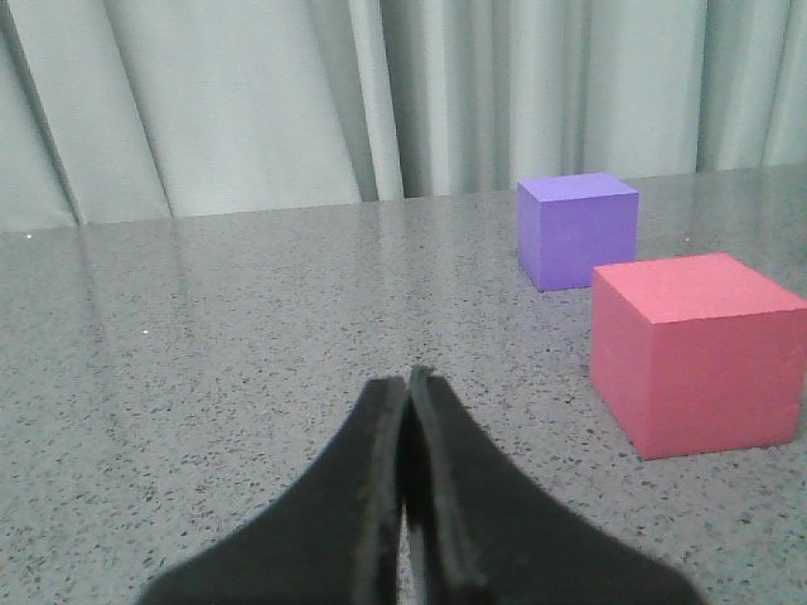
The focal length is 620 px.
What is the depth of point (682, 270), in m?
0.26
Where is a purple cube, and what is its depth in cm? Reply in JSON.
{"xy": [578, 217], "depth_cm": 37.8}
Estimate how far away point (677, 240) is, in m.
0.46
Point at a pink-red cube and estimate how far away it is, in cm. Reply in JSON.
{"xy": [699, 340], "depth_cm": 22.2}
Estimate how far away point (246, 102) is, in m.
0.60
